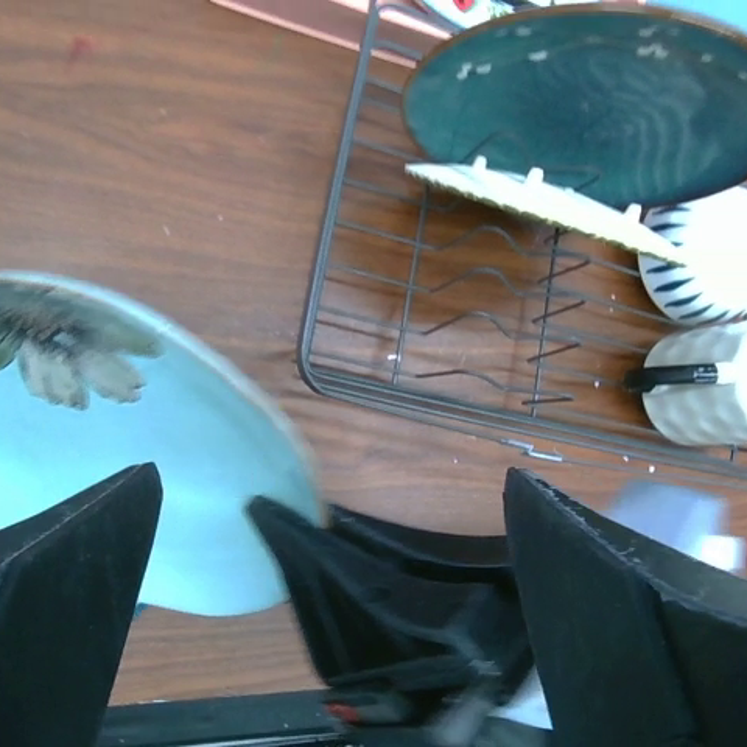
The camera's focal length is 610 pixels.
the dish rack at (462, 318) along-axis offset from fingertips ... 0.249 meters.
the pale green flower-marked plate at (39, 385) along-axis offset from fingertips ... 0.077 meters.
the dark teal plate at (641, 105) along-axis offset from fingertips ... 0.242 meters.
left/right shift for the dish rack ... Right by 0.083 meters.
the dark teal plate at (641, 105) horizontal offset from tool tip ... Right by 0.159 meters.
